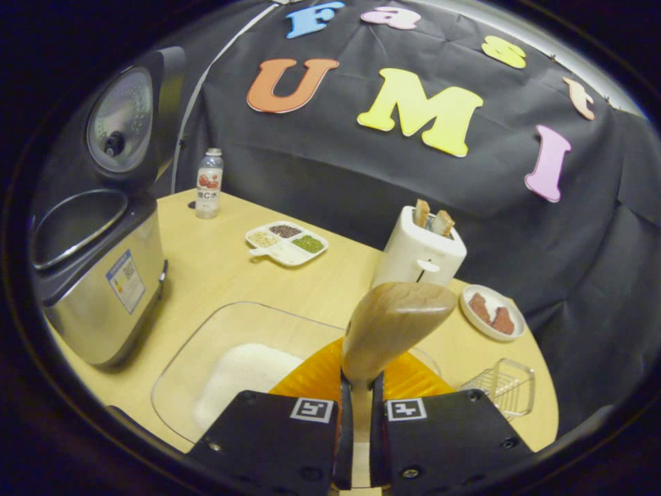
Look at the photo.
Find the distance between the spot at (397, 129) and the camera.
55.3 cm
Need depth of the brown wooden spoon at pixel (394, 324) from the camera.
6.8 cm
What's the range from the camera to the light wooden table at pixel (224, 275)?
34.8 cm
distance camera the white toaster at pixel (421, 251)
31.4 cm
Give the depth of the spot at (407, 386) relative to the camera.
8.2 cm
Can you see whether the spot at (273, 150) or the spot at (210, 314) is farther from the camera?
the spot at (273, 150)
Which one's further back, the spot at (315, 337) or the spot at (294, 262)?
the spot at (294, 262)
